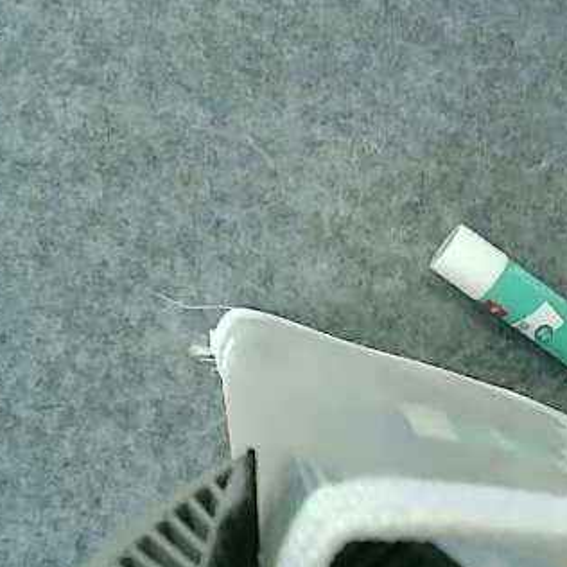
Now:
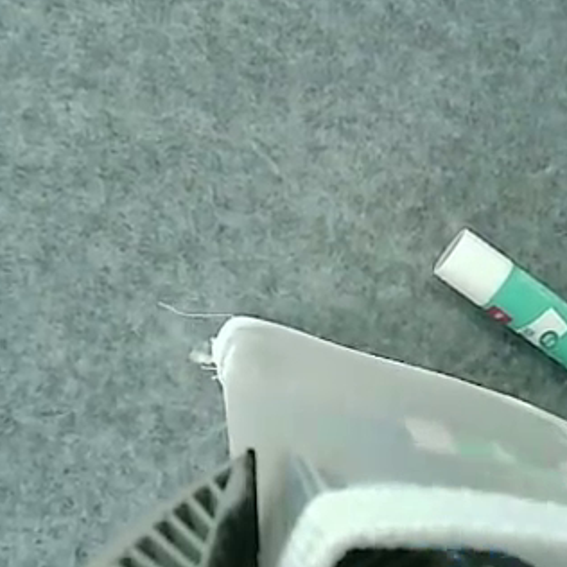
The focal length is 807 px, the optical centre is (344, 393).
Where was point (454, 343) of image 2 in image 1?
[450, 337]
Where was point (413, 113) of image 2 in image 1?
[408, 108]
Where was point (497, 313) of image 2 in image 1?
[493, 307]
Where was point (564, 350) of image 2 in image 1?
[559, 344]
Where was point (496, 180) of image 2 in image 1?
[491, 174]
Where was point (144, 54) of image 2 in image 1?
[141, 50]
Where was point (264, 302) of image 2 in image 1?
[261, 296]
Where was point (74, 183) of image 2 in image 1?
[72, 178]
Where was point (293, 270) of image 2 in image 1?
[290, 264]
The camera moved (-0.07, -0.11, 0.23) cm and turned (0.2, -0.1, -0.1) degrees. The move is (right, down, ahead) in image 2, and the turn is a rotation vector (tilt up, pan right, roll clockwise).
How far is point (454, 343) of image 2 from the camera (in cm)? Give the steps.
Same point in image 1: (450, 337)
Lens distortion: small
Without the rotation = (450, 337) rotated by (-0.2, 0.1, 0.1) degrees = (452, 340)
Parallax in y = 340 - 343 = -3 px, too small to triangulate
Estimated depth ~ 27.9 cm
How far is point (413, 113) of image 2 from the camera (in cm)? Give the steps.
Same point in image 1: (408, 108)
Lens distortion: small
Without the rotation = (408, 108) rotated by (-0.2, 0.1, 0.1) degrees = (410, 111)
Parallax in x = 410 - 413 = -3 px, too small to triangulate
Estimated depth ~ 28.0 cm
